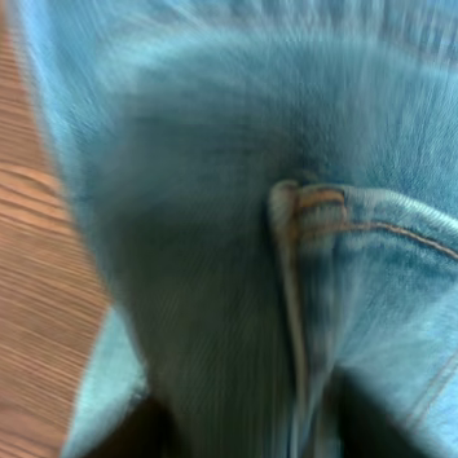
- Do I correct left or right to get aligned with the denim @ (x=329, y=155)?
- right
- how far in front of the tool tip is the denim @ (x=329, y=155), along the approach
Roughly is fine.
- roughly 17 cm
